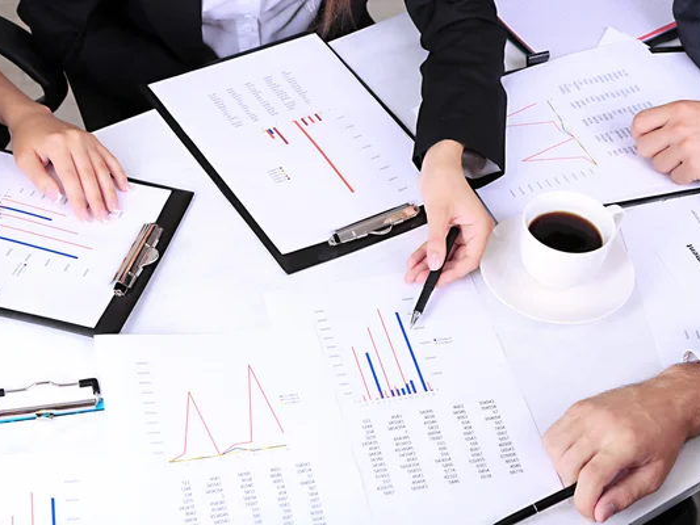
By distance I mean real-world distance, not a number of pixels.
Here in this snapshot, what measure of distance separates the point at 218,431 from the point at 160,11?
800mm

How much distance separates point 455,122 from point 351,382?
1.39 ft

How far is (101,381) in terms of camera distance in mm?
888

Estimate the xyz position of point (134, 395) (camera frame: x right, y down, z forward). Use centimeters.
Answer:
(-24, 15, 88)

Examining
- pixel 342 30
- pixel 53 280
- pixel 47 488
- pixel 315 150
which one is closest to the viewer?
pixel 47 488

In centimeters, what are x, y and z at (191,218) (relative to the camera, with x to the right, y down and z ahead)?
(-21, -6, 108)

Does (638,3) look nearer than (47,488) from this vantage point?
No

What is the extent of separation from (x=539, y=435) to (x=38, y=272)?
2.05 ft

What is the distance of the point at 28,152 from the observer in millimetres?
1099

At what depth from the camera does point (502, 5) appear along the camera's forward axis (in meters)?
1.40

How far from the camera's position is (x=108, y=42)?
4.68 feet

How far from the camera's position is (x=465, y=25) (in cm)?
124

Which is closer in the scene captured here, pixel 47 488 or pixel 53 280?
pixel 47 488

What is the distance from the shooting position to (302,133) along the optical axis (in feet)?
3.86

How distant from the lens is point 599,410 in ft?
2.90

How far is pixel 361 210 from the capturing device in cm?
109

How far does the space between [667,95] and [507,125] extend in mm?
270

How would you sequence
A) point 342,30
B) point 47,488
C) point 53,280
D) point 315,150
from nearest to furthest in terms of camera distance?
point 47,488, point 53,280, point 315,150, point 342,30

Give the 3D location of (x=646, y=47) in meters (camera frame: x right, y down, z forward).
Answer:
(0.49, -0.36, 1.34)

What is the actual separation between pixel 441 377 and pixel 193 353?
0.29 meters

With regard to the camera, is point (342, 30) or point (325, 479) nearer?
point (325, 479)

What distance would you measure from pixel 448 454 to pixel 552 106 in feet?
2.02

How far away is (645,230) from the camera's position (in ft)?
3.58
